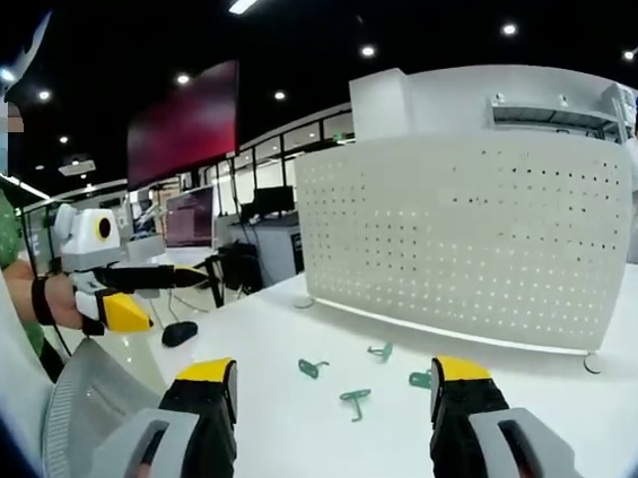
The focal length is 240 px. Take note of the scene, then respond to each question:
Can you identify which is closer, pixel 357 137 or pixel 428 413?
pixel 428 413

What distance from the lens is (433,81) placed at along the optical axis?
87.37 inches

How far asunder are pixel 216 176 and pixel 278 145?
6.893ft

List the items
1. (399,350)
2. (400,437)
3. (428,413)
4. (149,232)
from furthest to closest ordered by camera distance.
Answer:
(149,232) → (399,350) → (428,413) → (400,437)

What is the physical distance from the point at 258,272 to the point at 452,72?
3391 mm

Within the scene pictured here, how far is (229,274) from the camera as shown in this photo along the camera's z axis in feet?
9.031

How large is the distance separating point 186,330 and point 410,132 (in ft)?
9.146

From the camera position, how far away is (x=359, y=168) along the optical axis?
455 millimetres

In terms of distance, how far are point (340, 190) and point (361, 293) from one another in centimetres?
22.9

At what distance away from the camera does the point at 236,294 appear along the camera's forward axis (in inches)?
103.53

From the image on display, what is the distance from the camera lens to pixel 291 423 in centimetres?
24.4

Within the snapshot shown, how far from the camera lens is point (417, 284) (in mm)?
420

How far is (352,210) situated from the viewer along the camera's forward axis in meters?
0.486

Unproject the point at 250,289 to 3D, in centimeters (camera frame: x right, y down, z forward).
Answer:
(-80.7, 58.4, 266.2)

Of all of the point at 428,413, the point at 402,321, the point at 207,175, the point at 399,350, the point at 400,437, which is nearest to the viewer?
the point at 400,437

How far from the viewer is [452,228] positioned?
35.5 cm

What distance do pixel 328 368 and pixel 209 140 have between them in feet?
2.284

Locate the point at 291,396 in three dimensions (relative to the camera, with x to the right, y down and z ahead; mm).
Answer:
(-43, 230, 296)

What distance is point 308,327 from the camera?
1.625 ft

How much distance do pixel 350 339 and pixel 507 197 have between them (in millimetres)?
380

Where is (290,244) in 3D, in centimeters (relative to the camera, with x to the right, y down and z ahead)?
(-28.7, 5.7, 242.2)

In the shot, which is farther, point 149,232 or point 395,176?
point 149,232

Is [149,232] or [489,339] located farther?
[149,232]
